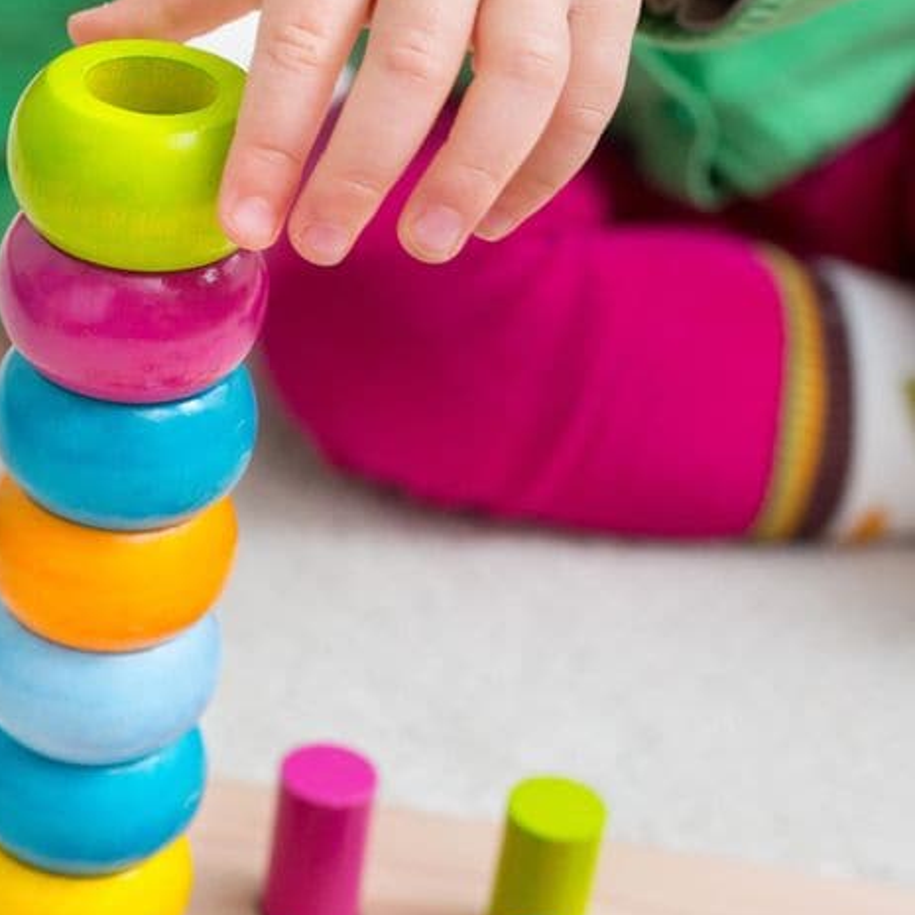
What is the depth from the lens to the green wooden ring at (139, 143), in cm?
46.2
